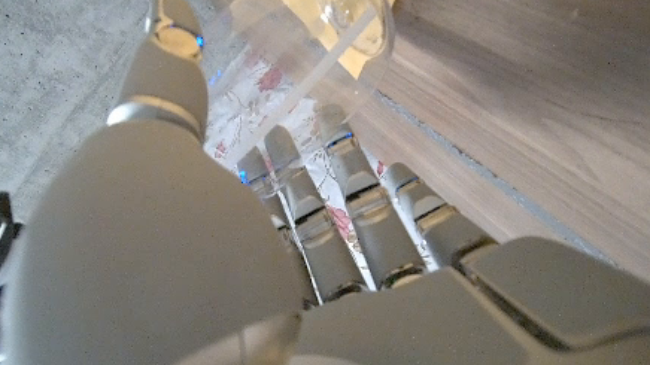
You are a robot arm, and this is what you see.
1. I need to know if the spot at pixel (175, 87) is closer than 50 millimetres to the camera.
Nope.
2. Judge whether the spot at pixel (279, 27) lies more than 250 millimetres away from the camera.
Nope.
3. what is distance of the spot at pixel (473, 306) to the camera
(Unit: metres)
~0.059 metres.
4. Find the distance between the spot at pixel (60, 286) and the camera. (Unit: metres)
~0.041 metres.
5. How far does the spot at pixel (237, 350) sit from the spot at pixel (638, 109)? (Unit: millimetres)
~149 millimetres.
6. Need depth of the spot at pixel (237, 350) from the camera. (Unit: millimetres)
~44 millimetres.
